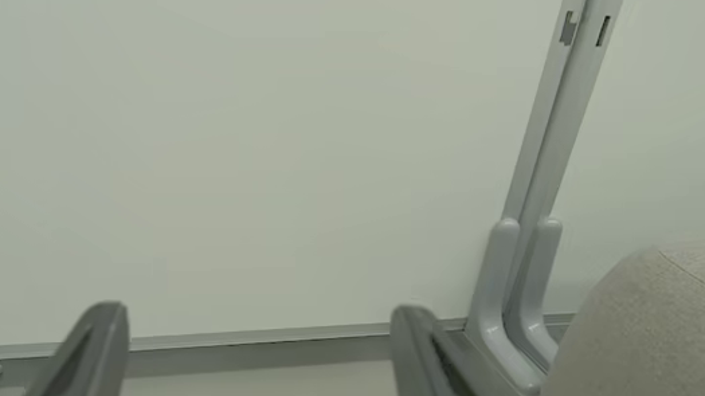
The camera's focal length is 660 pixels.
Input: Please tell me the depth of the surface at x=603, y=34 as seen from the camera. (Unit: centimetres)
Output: 87.1 centimetres
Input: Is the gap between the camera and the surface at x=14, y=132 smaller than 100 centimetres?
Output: yes
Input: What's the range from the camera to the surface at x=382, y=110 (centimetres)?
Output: 80.2 centimetres
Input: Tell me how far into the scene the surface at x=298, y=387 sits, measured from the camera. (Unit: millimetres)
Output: 879 millimetres
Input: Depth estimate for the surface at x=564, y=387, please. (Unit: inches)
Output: 28.0 inches
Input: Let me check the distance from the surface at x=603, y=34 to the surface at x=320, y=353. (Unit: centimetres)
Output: 54.5 centimetres
